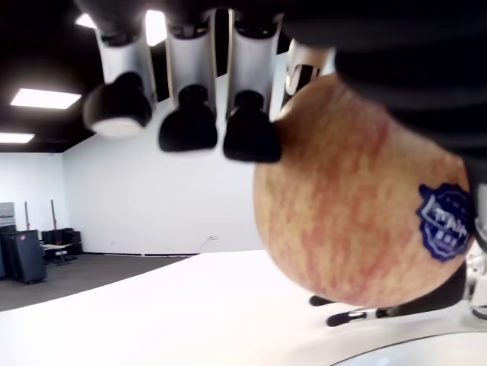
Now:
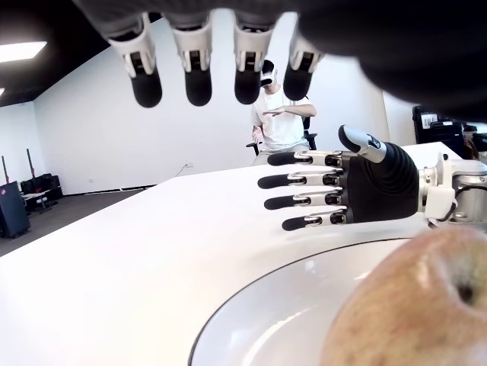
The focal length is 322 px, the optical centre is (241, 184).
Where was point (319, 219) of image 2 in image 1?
[364, 314]
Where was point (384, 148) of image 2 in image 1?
moved
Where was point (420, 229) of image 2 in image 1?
[461, 317]
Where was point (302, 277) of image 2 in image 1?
out of view
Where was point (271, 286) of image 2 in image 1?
out of view
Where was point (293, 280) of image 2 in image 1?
out of view
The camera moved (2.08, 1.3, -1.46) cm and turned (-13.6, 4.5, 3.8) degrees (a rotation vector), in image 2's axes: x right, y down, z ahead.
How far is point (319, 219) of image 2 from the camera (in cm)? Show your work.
Match in image 1: (364, 314)
Lens distortion: too large to triangulate
Depth by eye ≈ 27.5 cm
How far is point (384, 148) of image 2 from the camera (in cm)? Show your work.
Match in image 1: it moved, so can't triangulate
Depth by eye ≈ 21.8 cm
